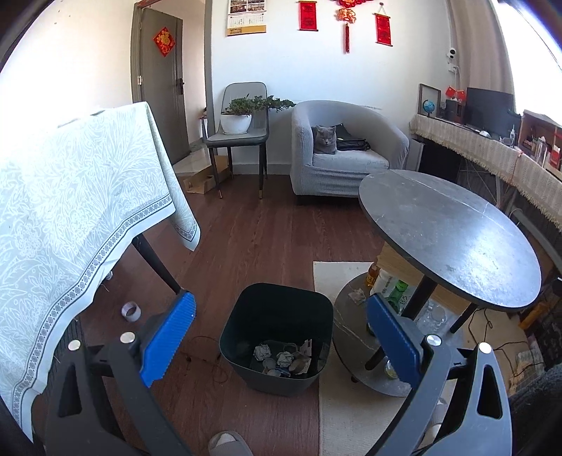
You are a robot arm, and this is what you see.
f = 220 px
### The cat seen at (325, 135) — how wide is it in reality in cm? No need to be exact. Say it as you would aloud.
Twelve centimetres.

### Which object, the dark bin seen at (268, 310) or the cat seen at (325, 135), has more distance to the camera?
The cat.

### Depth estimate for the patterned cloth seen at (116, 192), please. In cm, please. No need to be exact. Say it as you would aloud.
Thirty-four centimetres.

